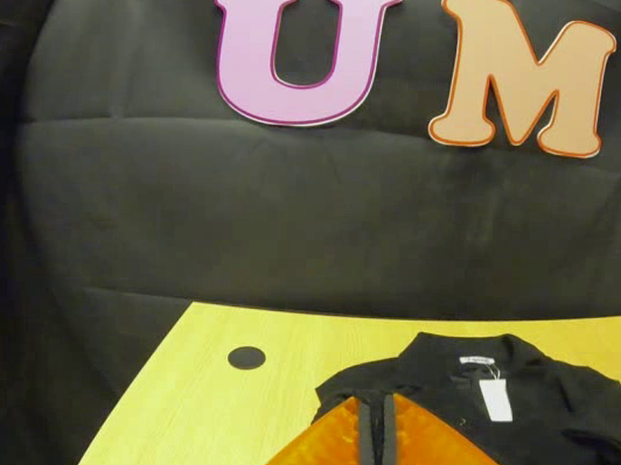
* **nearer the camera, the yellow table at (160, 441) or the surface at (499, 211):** The yellow table at (160, 441).
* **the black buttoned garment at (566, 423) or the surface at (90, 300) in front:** The black buttoned garment at (566, 423).
